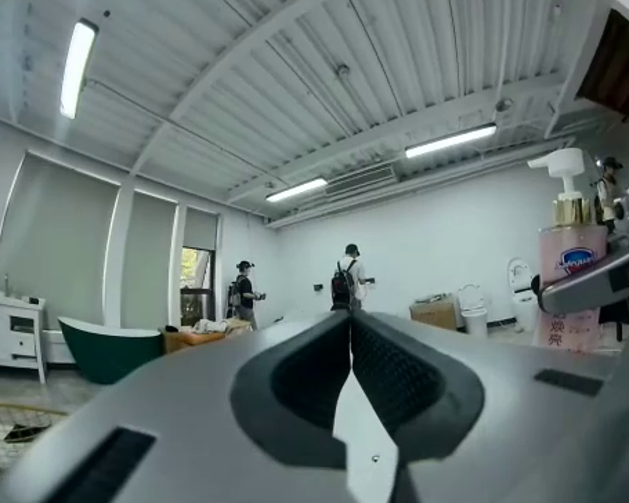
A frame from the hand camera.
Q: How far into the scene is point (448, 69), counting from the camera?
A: about 1.3 m
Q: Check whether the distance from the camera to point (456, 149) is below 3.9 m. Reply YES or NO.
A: YES
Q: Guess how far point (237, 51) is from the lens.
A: about 1.1 m
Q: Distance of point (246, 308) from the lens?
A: about 3.5 m
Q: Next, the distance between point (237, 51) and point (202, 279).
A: about 3.6 m
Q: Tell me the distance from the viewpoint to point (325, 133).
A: about 2.3 m
